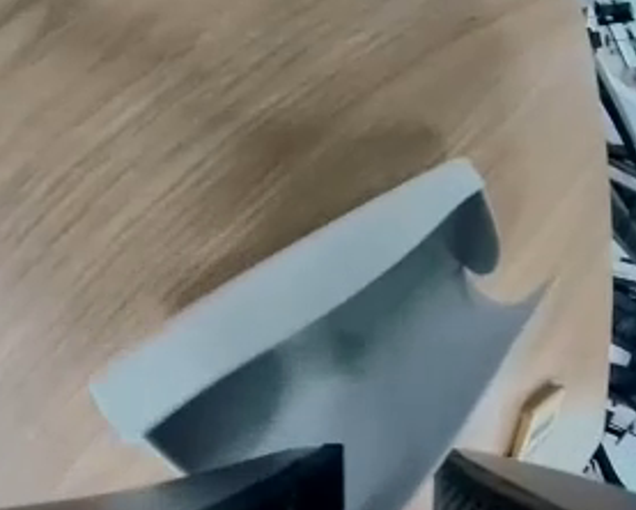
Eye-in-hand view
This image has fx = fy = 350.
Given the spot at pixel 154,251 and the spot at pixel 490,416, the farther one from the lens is the spot at pixel 490,416.
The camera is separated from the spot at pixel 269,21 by 11.5cm.
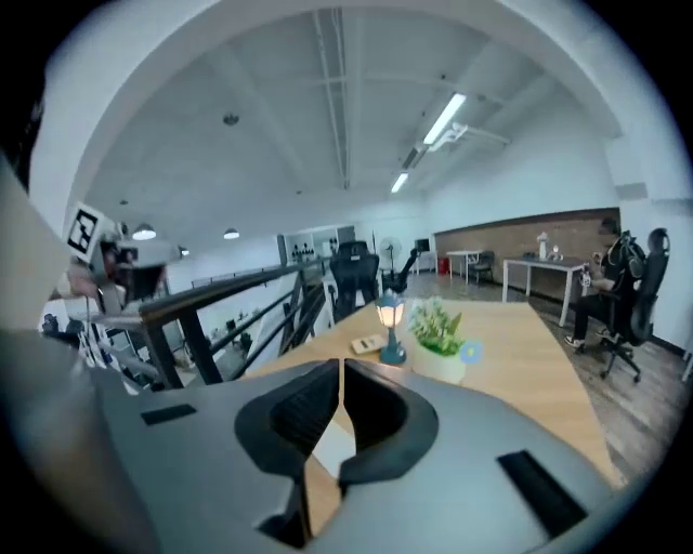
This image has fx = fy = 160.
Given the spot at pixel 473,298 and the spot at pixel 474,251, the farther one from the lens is the spot at pixel 474,251.
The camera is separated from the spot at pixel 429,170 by 373.8cm.
